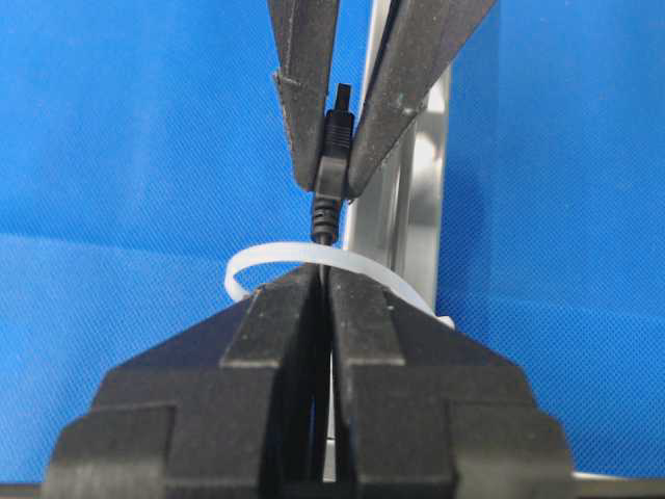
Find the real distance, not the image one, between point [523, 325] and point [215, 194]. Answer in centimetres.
The vector from point [523, 325] to point [215, 194] has a length of 11.9 centimetres.

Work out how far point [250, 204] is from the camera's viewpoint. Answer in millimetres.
Seen from the camera, point [250, 204] lies at a depth of 247 millimetres.

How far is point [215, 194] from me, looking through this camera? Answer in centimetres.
Looking through the camera, point [215, 194] is about 24.8 centimetres away.

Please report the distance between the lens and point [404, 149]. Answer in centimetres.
Point [404, 149] has a depth from the camera of 22.6 centimetres.

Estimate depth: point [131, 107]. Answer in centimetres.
Measured from the camera, point [131, 107] is 26.3 centimetres away.

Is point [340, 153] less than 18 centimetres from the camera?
yes

